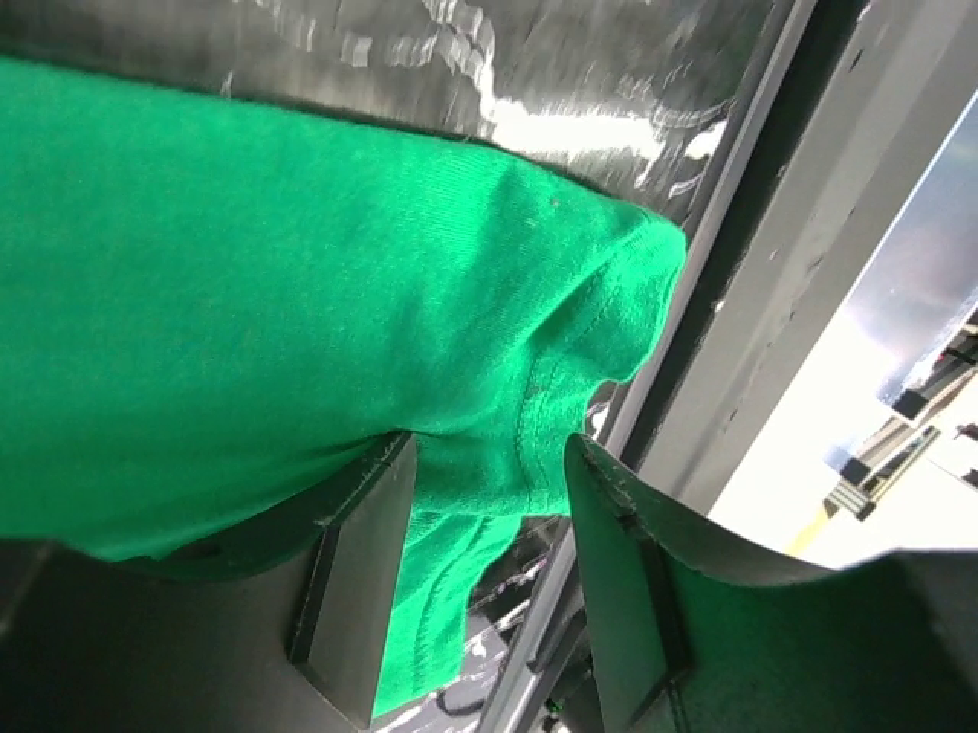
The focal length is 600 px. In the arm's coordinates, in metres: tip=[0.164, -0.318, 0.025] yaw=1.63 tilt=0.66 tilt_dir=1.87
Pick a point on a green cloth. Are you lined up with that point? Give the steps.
Green cloth: pixel (249, 289)
Spot straight below the gripper: (479, 445)
Error right in the picture ≈ -0.041 m
Error up in the picture ≈ 0.059 m
Picture right, in the arm's axes = (cos(yaw), sin(yaw)) = (cos(1.63), sin(1.63)) = (-0.059, 0.998)
Picture up, in the arm's axes = (-sin(yaw), cos(yaw)) = (-0.998, -0.059)
Move = error right * picture right + error up * picture up = -0.041 * (-0.059, 0.998) + 0.059 * (-0.998, -0.059) = (-0.056, -0.044) m
Goal = tip + move = (0.164, -0.318) + (-0.056, -0.044) = (0.108, -0.362) m
Length of the move = sqrt((-0.056)^2 + (-0.044)^2) = 0.071 m
Lined up (within 0.02 m)? 0.071 >= 0.02, so no
